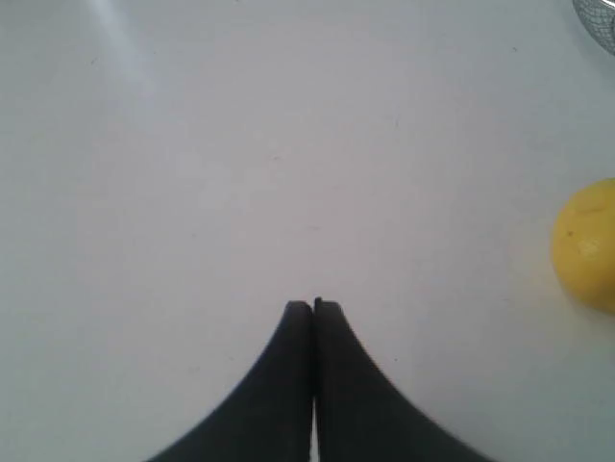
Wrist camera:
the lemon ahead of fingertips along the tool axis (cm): 8
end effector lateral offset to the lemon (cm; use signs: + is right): 11
